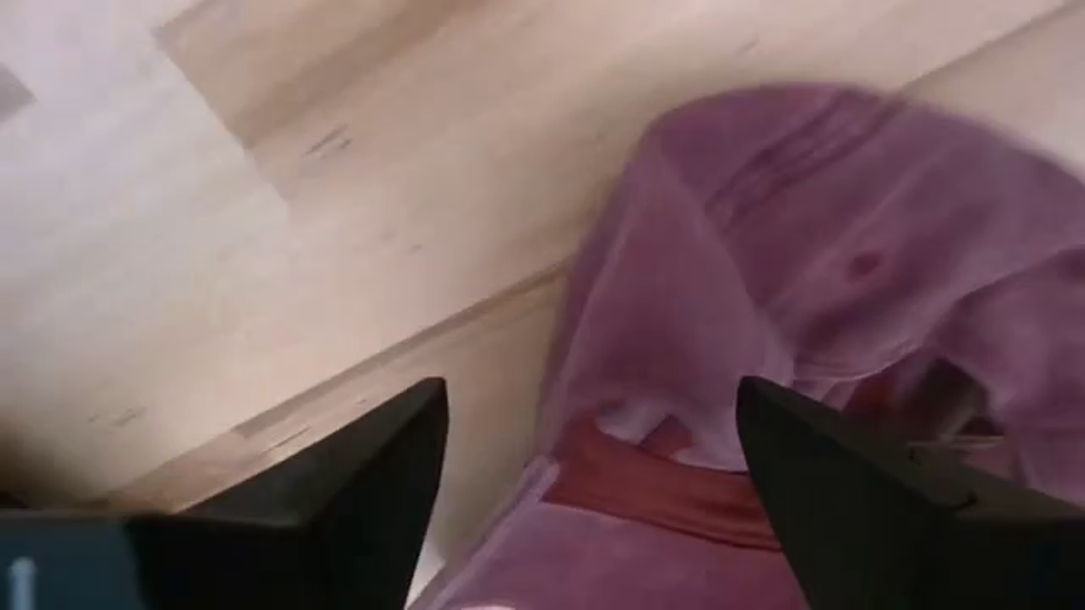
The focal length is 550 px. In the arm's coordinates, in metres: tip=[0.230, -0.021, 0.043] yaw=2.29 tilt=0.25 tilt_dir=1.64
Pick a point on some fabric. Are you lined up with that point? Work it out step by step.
Fabric: at (834, 244)
Spot straight below the gripper: (536, 267)
Offset right in the image ≈ 0.084 m
Offset up in the image ≈ 0.011 m
Image right, in the arm's axes = (cos(yaw), sin(yaw)) = (cos(2.29), sin(2.29)) = (-0.659, 0.752)
Image up, in the arm's axes = (-sin(yaw), cos(yaw)) = (-0.752, -0.659)
Move = offset right × image right + offset up × image up = 0.084 × (-0.659, 0.752) + 0.011 × (-0.752, -0.659) = (-0.064, 0.056) m
Goal = tip + move = (0.230, -0.021) + (-0.064, 0.056) = (0.166, 0.035) m
Length of the move = √((-0.064)² + 0.056²) = 0.085 m
Lined up (within 0.02 m)? 0.085 ≥ 0.02, so no
